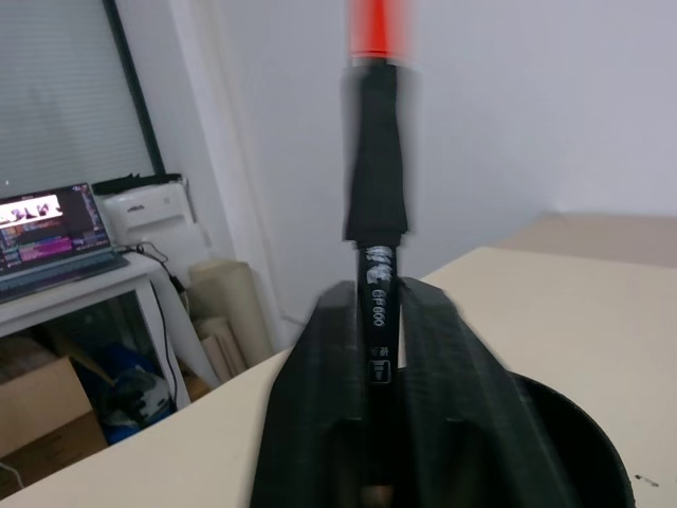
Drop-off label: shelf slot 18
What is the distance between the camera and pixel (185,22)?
123.7cm.
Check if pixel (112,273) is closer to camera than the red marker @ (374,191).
No.
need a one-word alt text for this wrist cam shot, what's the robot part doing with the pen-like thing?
Gripping
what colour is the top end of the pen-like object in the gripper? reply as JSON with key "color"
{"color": "red"}
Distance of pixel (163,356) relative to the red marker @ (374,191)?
115.2cm.
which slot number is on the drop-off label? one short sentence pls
The drop-off label says slot 18.
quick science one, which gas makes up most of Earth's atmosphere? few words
Nitrogen, about 78 percent
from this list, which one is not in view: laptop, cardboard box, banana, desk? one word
Banana
